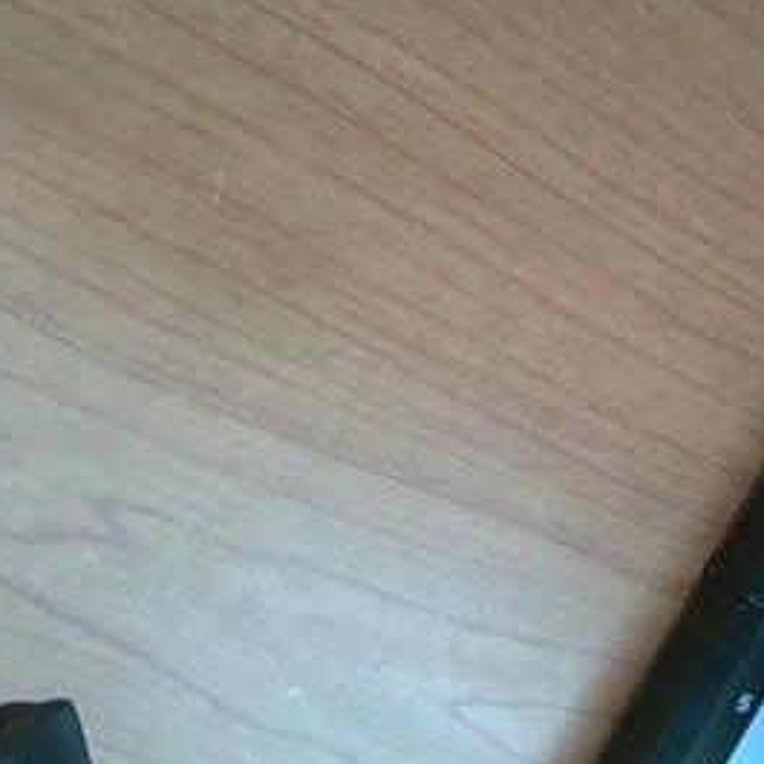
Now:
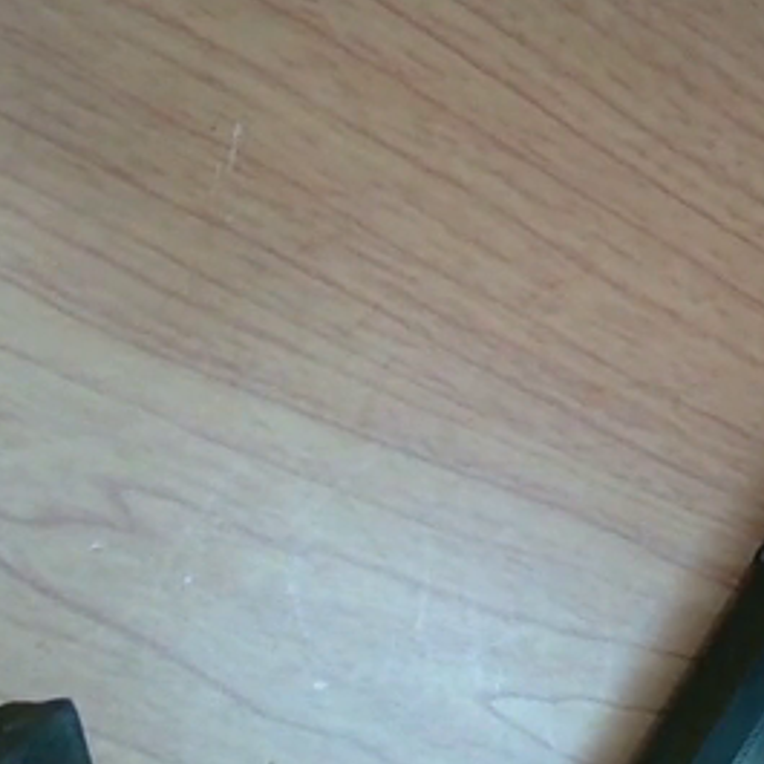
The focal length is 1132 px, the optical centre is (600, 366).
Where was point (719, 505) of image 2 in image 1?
[668, 521]
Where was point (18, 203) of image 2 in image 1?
[21, 242]
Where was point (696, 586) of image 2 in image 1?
[648, 597]
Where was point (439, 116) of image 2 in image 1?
[405, 163]
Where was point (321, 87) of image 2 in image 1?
[297, 137]
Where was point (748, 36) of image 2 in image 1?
[685, 89]
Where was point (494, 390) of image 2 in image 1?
[457, 413]
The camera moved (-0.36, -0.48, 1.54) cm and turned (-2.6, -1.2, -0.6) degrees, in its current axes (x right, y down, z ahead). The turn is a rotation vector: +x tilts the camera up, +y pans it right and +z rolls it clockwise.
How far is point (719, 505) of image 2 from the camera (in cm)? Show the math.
In image 1: (668, 521)
Lens distortion: small
Corrected for the turn = (668, 521) rotated by (2.6, 1.2, 0.6) degrees = (690, 470)
Parallax in y = 470 − 505 = -35 px
Pixels from centre = 470 − 366 = 104 px
Depth = (focal length × move down − pixels from centre × move ahead) / parallax = (1132 × (-0.48) − 104 × 1.54) / (-35) = (-543.36 − 160.16) / (-35) = -703.52 / (-35) = 20.1 cm
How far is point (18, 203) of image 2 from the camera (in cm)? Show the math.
In image 1: (21, 242)
Lens distortion: small
Corrected for the turn = (21, 242) rotated by (2.6, 1.2, 0.6) degrees = (49, 185)
Parallax in x = 49 − 18 = 31 px
Pixels from centre = 49 − 600 = -551 px
Depth = (focal length × move right − pixels from centre × move ahead) / parallax = (1132 × (-0.36) − (-551) × 1.54) / 31 = (-407.52 − (-848.54)) / 31 = 441.02 / 31 = 14.2 cm
